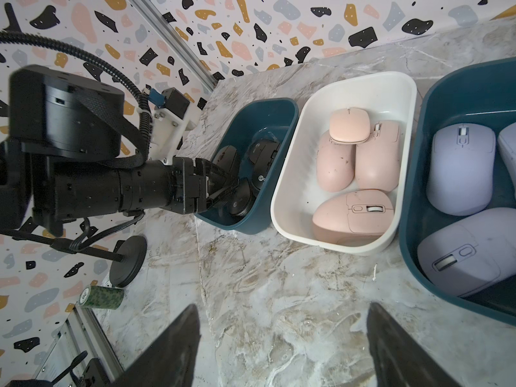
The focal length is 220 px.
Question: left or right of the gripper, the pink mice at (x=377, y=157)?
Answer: Right

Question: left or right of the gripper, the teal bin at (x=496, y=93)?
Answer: Right

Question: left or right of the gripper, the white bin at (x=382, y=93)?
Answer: Right

